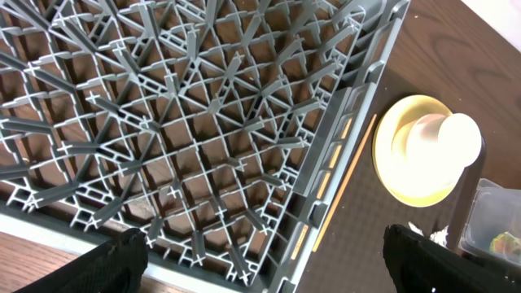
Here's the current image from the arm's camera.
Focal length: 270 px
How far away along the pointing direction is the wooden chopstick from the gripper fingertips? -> 32.9 centimetres
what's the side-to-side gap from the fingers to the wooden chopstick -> right 17.5 centimetres
